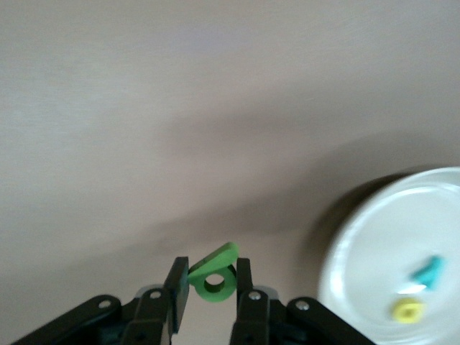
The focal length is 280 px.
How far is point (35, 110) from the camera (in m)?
0.199
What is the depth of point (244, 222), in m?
0.236
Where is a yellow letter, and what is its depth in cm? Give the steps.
Position in the image: (408, 310)
Endpoints: (408, 297), (408, 323)
Apparent size = 323 − 297 = 26 px
Real size ≈ 2.5 cm
Distance = focal length × real size ÷ apparent size = 280 × 2.5 ÷ 26 = 26.9 cm
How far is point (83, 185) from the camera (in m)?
0.214
